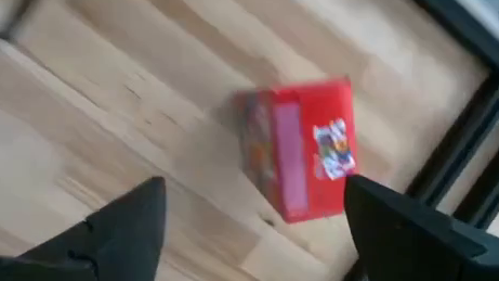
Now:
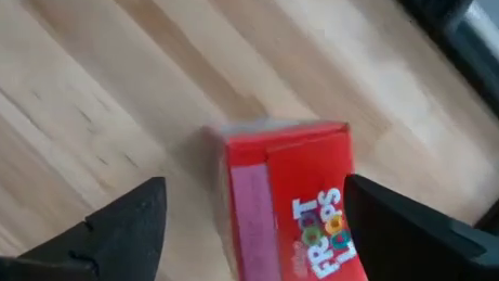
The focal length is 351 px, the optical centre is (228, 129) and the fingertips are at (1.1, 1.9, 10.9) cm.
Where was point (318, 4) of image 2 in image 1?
out of view
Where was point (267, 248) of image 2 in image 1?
[297, 161]
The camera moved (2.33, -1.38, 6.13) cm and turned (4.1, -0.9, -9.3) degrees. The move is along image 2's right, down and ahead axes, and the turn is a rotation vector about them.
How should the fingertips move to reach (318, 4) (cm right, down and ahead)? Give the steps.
In image 1: out of view, so can't triangulate
Depth ≈ 23.7 cm
Right of the camera = (x − centre x) × depth / focal length = (318 − 228) × 23.7 / 351 = 6.1 cm
Down from the camera = (y − centre y) × depth / focal length = (4 − 129) × 23.7 / 351 = -8.4 cm
From the fingertips = (right, down, depth) − fingertips = (6.1, -8.4, 23.7) − (1.1, 1.9, 10.9) = (5.0, -10.3, 12.8) cm
Would closing now pinch that exact spot? no
